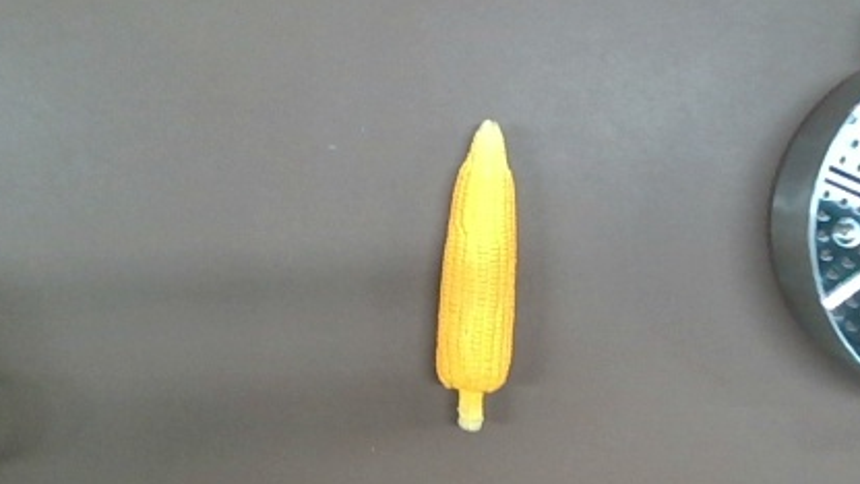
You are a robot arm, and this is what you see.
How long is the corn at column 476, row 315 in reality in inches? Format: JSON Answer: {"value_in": 8.2}
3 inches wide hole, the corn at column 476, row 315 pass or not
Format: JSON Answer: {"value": true}
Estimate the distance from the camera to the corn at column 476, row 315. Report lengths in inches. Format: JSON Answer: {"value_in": 20.7}
